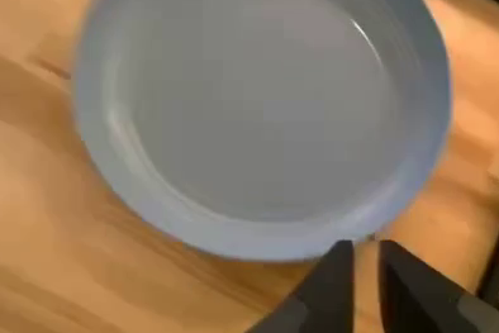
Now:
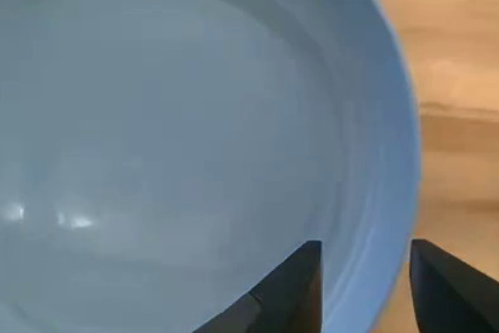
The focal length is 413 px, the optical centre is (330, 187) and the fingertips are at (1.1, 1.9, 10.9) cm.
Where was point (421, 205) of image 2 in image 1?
[430, 177]
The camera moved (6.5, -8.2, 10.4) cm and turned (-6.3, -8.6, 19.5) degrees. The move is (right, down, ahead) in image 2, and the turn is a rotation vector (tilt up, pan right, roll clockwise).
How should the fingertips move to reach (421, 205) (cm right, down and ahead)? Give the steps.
Match in image 1: (430, 177)
Lens distortion: small
Corrected for the turn = (430, 177) rotated by (6.3, 8.6, -19.5) degrees = (482, 85)
Disparity in y = 85 - 205 = -120 px
Pixels from centre = 85 - 187 = -102 px
Depth = (focal length * move down - pixels from centre * move ahead) / disparity = (413 * (-8.2) - (-102) * 10.4) / (-120) = (-3386.6 - (-1060.8)) / (-120) = -2325.8 / (-120) = 19.4 cm
Right of the camera = (x - centre x) * depth / focal length = (421 - 330) * 19.4 / 413 = 4.3 cm
Down from the camera = (y - centre y) * depth / focal length = (205 - 187) * 19.4 / 413 = 0.8 cm
Offset = (right, down, depth) - fingertips = (4.3, 0.8, 19.4) - (1.1, 1.9, 10.9) = (3.2, -1.1, 8.5) cm
Between the fingers? no
